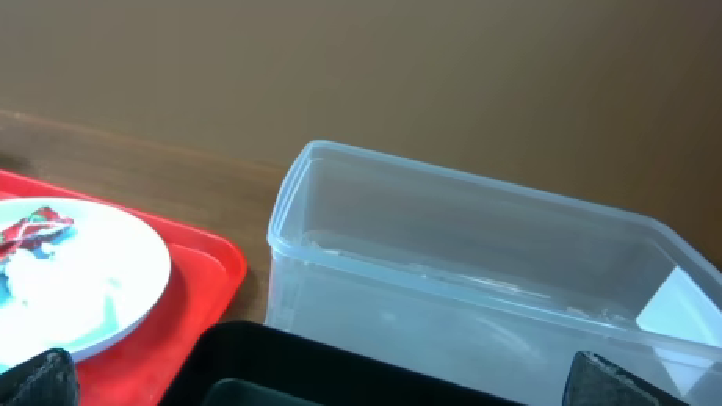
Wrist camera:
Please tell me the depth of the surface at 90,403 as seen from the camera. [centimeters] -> 27.7 cm.
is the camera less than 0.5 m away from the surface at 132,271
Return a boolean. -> True
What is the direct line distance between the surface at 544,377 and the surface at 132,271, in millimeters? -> 289 mm.
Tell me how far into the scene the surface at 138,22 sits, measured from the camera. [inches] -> 21.7 in.
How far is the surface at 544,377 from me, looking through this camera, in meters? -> 0.306 m.
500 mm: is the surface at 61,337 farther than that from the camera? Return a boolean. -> False
